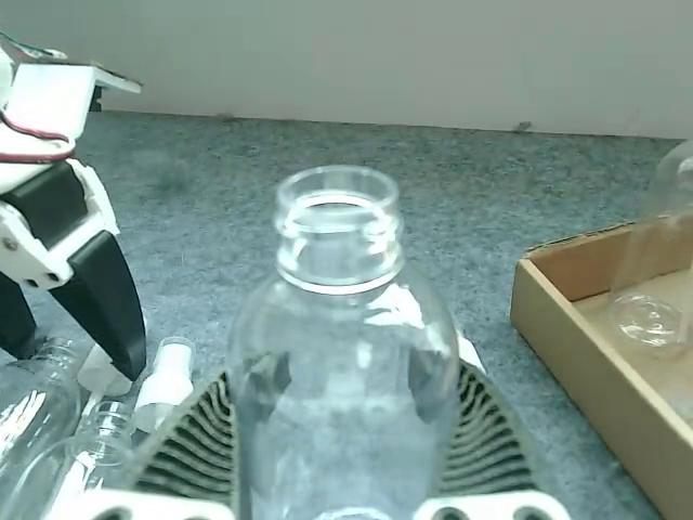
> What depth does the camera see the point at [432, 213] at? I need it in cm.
32.9 centimetres
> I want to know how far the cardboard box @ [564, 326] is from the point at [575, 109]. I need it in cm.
25.7 centimetres
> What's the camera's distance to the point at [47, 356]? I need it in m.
0.221 metres
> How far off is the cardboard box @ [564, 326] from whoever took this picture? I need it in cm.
20.2 centimetres
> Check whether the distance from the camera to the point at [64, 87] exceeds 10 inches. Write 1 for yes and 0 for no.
0
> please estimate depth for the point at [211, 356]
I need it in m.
0.245 metres
